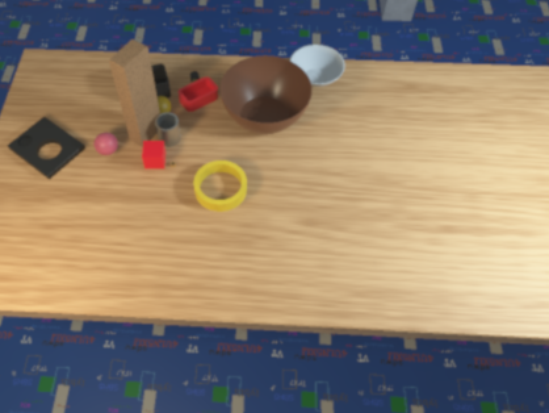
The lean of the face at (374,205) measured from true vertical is 90°.
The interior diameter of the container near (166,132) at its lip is 36 millimeters.
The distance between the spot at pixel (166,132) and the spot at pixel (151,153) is 48 millimeters.
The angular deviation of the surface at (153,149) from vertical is 90°.
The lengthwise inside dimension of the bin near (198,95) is 61 millimeters.
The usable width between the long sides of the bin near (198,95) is 33 millimeters.
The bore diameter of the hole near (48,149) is 45 millimeters.
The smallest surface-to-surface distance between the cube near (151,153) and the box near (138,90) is 14 millimeters.
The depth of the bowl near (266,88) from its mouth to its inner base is 74 millimeters.
